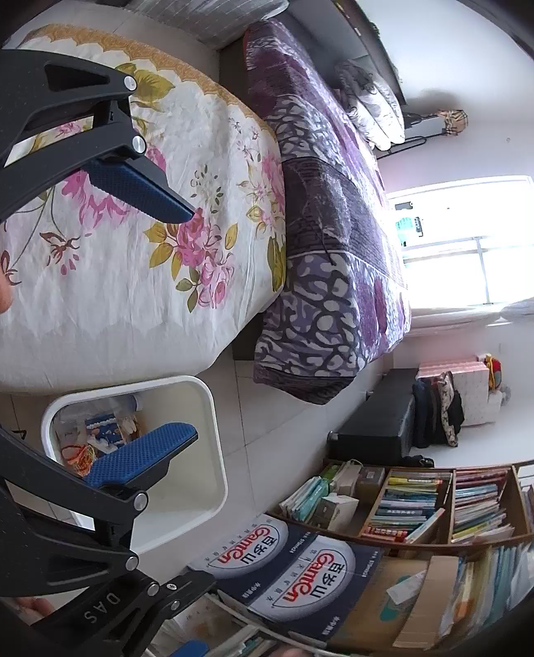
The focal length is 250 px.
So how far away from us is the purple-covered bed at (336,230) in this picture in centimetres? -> It's 52.9 centimeters away.
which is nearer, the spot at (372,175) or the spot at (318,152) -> It's the spot at (318,152).
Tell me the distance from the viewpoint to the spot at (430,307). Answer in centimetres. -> Roughly 195.8 centimeters from the viewpoint.
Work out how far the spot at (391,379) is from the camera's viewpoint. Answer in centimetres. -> I'd say 186.9 centimeters.
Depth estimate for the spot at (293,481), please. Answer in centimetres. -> Looks like 91.4 centimeters.
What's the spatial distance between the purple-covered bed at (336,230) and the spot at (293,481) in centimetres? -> Estimated: 95.7 centimeters.
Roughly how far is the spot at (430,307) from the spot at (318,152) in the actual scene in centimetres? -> Best guess: 202.5 centimeters.
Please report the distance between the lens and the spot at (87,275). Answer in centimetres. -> That's 21.3 centimeters.
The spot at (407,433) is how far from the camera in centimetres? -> Close to 109.5 centimeters.
